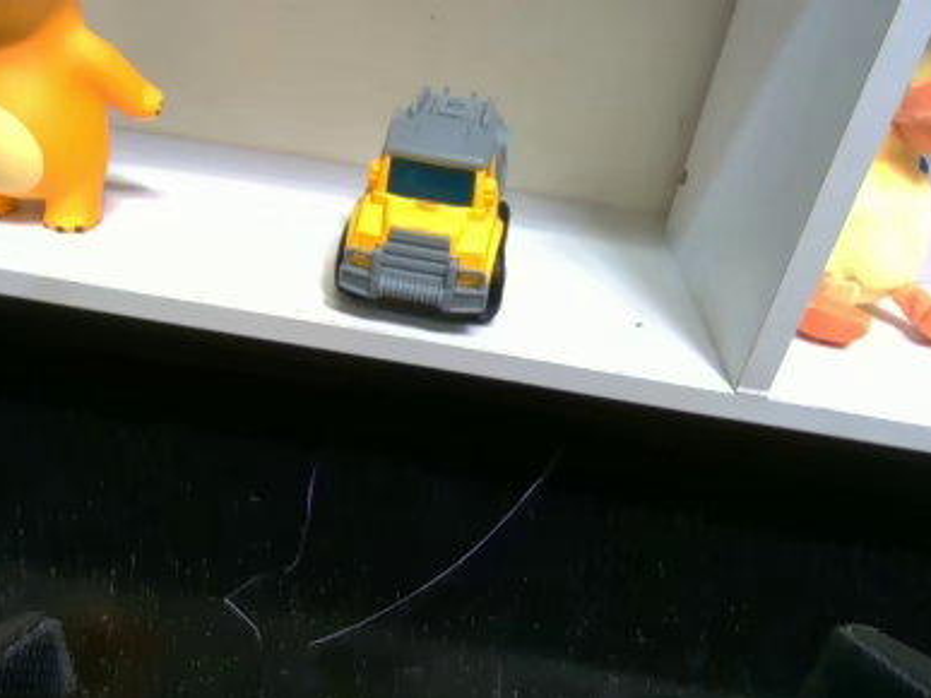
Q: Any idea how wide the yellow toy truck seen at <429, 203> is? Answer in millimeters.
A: Roughly 53 mm.
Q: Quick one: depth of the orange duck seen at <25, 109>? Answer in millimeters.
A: 295 mm, roughly.
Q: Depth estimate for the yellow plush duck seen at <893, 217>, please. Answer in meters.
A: It's 0.330 m away.
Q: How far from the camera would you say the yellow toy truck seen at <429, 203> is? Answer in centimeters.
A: Looks like 28.5 cm.
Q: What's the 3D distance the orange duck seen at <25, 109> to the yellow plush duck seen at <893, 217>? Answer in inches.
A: About 14.0 in apart.
